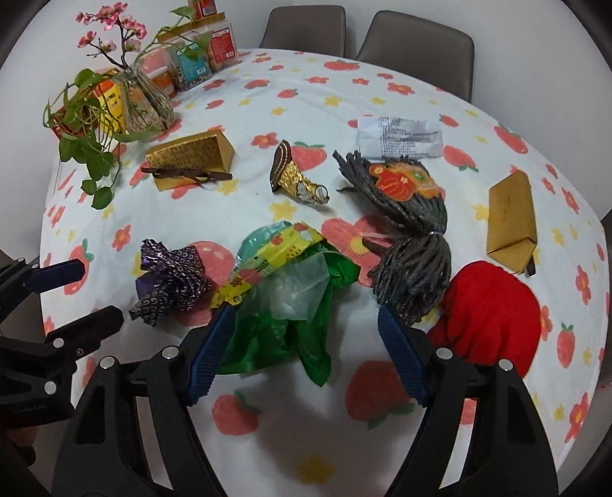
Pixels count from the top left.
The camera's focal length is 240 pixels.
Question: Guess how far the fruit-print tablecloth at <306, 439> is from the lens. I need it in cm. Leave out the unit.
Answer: 12.0

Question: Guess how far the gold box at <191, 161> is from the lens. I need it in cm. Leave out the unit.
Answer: 22.3

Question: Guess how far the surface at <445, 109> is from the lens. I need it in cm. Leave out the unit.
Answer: 29.6

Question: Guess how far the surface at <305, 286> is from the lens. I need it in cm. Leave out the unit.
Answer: 11.4

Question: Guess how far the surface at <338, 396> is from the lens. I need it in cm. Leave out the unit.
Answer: 13.4

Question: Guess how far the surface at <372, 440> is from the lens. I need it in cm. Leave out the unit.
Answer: 11.5

